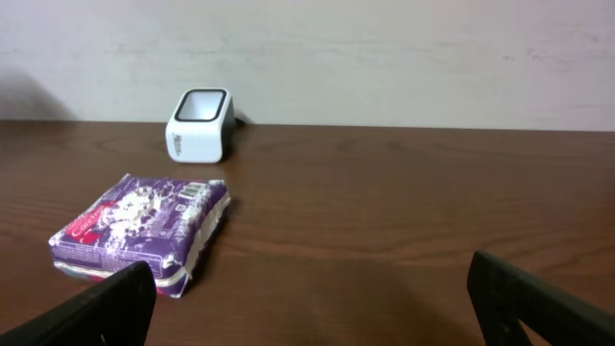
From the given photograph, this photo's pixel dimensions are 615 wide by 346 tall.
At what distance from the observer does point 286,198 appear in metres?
0.41

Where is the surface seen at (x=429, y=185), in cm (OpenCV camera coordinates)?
(17.0, 1.9, 42.5)

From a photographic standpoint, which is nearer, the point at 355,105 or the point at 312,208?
the point at 312,208

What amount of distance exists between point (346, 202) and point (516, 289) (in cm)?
32.3

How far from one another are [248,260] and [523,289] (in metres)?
0.28

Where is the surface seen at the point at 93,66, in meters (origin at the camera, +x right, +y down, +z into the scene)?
(-0.405, -0.201, 0.593)

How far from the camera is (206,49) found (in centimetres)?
55.4

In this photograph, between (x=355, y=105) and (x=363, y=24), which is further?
(x=355, y=105)

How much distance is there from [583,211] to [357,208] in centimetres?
26.9

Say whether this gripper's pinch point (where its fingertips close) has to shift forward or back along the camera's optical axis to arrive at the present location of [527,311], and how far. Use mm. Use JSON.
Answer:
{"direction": "back", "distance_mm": 24}

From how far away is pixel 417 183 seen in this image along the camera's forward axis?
430mm

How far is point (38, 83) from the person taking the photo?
0.62m

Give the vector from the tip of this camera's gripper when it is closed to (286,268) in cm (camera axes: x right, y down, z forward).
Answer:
(-1.7, 6.1, 21.3)

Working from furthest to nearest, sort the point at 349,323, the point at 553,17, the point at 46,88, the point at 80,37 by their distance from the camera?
the point at 46,88 → the point at 80,37 → the point at 553,17 → the point at 349,323

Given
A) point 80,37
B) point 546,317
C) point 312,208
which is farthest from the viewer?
point 80,37

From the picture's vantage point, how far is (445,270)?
0.983 ft

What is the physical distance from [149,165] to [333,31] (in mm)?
370

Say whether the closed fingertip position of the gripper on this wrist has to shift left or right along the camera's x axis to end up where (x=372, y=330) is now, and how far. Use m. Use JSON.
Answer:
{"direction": "right", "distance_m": 0.055}

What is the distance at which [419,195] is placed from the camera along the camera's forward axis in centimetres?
40.5

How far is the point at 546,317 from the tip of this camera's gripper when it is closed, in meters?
0.06

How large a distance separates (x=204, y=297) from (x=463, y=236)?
0.899 ft

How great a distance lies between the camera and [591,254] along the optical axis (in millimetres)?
313

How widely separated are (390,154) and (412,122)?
0.12 meters

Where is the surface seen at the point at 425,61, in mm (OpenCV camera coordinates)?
(204, -186, 527)

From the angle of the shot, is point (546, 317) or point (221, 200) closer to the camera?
point (546, 317)

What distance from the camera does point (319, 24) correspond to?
0.51 metres

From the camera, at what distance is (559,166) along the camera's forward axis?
459 mm
